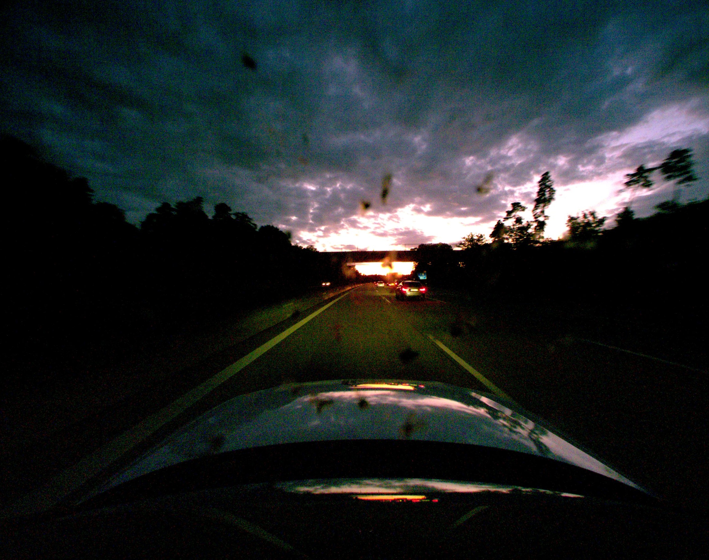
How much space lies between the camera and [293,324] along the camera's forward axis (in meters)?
8.97

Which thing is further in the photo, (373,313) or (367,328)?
(373,313)

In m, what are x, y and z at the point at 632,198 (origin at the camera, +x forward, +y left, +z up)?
(66.11, -67.94, 19.57)

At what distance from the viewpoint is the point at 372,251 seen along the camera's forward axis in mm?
43848

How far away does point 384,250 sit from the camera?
43.8m

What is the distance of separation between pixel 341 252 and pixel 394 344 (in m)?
38.6

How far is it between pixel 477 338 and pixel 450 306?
8182 millimetres

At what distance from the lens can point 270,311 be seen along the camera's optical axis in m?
9.38

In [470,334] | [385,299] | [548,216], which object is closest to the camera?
[470,334]

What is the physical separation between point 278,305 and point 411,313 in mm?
5607

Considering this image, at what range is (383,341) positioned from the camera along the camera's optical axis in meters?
6.45

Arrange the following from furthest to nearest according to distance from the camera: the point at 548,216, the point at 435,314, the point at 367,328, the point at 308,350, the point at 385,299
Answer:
the point at 548,216 → the point at 385,299 → the point at 435,314 → the point at 367,328 → the point at 308,350

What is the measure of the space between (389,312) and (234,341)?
7298 mm

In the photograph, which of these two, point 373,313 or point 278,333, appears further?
point 373,313

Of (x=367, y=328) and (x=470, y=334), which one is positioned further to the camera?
(x=367, y=328)

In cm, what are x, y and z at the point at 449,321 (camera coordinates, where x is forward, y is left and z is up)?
(941, -318, -152)

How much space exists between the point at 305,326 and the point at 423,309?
6.80 m

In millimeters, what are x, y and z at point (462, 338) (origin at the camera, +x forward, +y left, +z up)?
(6610, -2577, -1489)

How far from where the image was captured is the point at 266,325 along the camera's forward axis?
28.0 feet

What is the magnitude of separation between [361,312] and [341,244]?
32833 mm

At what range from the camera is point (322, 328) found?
8329 mm

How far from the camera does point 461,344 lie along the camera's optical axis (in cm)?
605

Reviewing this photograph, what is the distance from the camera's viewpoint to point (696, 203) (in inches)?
1510
